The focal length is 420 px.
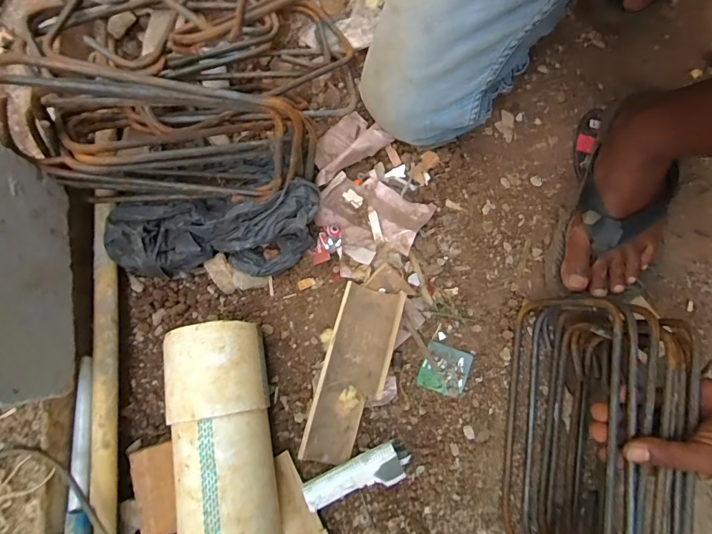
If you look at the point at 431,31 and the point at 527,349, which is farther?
the point at 527,349

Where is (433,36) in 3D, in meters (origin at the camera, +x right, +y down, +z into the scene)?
(0.069, -0.206, 0.372)

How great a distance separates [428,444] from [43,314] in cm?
38.6

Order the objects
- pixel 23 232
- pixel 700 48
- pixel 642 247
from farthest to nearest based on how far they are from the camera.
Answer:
1. pixel 700 48
2. pixel 642 247
3. pixel 23 232

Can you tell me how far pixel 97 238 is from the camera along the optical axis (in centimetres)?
44.7

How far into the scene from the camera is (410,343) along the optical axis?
18.72 inches

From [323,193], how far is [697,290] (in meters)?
0.452

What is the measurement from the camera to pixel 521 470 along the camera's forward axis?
44.0 cm

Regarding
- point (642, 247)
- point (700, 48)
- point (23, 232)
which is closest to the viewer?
point (23, 232)

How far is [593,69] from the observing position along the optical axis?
1.730ft

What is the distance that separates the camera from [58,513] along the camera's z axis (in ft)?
1.244

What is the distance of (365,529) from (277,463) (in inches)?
4.51

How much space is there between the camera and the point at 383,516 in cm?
42.8

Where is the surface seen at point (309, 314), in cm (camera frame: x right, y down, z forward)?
(-5.4, 5.5, 48.2)

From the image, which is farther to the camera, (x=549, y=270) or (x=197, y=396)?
(x=549, y=270)

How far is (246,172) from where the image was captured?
48.5 centimetres

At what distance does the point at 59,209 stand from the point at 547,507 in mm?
571

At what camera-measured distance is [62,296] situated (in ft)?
1.250

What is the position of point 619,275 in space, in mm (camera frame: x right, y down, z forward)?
(295, 9, 464)

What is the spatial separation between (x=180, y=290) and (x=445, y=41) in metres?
0.381

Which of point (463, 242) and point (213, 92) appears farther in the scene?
point (463, 242)

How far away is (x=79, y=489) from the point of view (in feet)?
1.265

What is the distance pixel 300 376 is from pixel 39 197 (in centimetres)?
30.2
